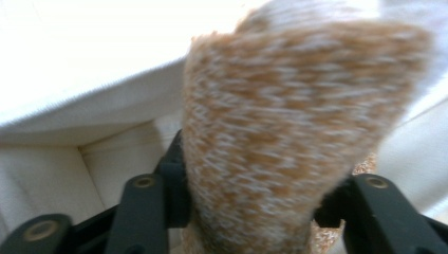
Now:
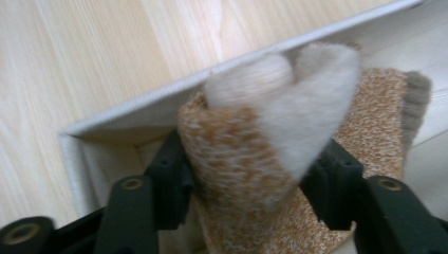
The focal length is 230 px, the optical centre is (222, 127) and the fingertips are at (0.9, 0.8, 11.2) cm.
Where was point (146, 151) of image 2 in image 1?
[95, 154]
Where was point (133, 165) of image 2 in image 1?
[77, 176]
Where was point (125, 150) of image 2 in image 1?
[64, 154]
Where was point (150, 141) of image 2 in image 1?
[101, 139]
